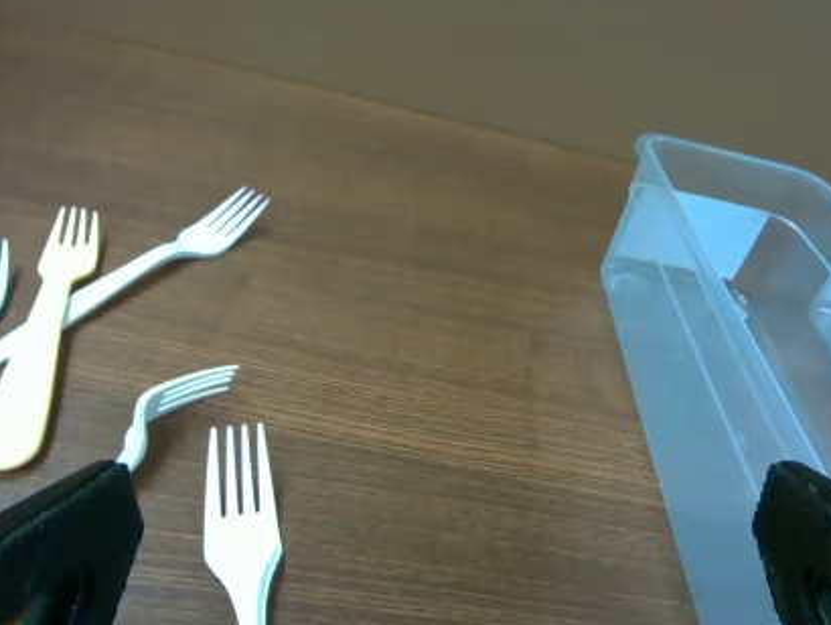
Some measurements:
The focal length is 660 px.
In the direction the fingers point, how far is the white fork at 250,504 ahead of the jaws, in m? 0.115 m
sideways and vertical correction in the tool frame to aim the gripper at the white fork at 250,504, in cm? left 7.8 cm; down 12.3 cm
